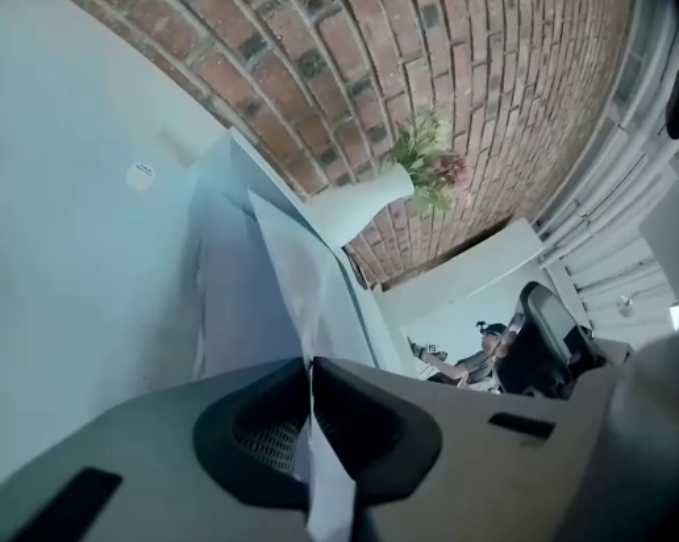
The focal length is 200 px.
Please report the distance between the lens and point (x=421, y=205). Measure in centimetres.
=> approximately 35.8 cm
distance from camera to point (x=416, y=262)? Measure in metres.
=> approximately 1.352 m
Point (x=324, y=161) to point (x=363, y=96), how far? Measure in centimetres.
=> approximately 15.5 cm
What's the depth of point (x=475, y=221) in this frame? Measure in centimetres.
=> approximately 110.3 cm
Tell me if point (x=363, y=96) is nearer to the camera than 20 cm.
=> no
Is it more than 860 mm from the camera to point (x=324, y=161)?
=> no
